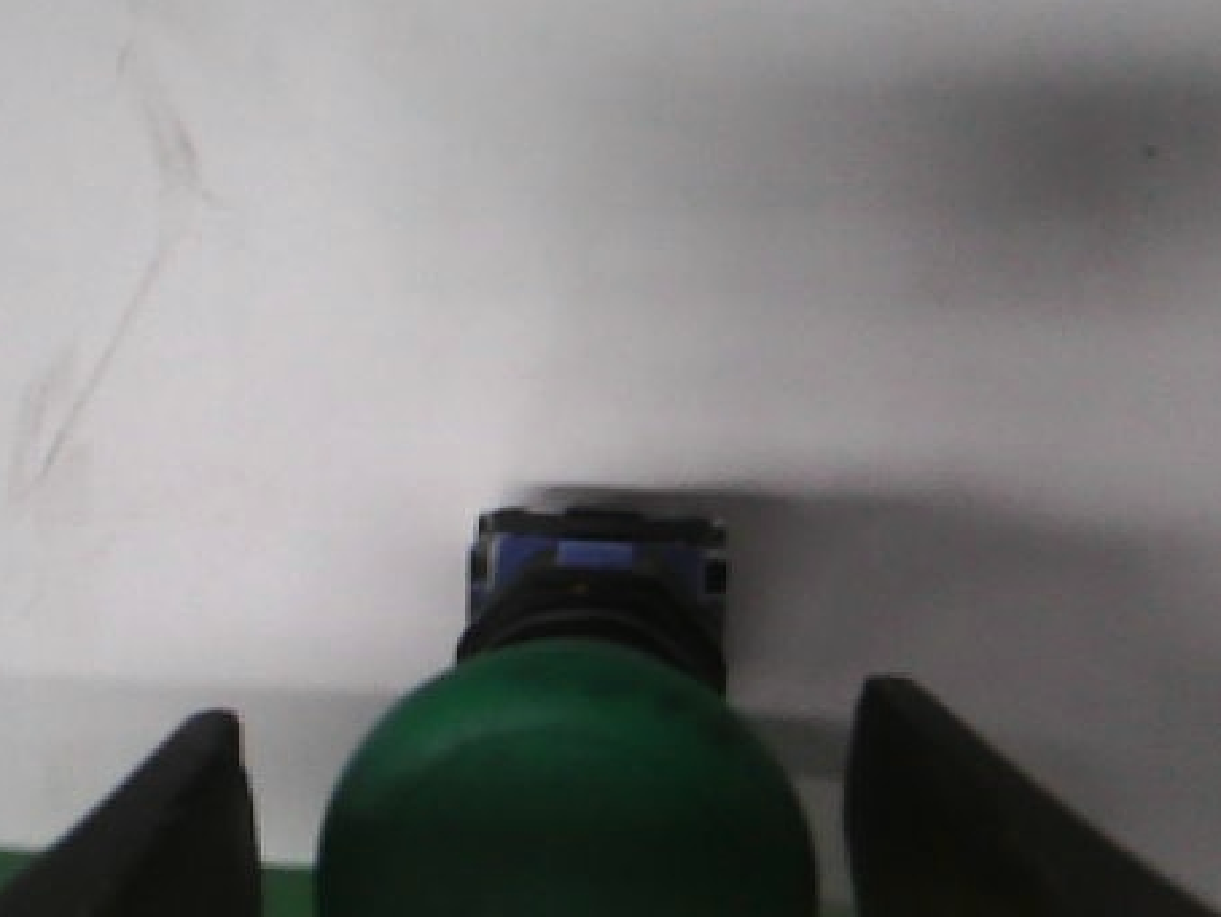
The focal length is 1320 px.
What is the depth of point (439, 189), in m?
0.173
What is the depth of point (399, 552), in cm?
17.8
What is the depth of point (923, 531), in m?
0.173
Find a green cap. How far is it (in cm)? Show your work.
Position in the image: (571, 872)
Endpoints: (316, 875), (816, 875)
Apparent span = 816 - 316 = 500 px
Actual span ~ 3.9 cm
Depth = focal length * actual span / apparent span = 1320 * 3.9 / 500 = 10.3 cm
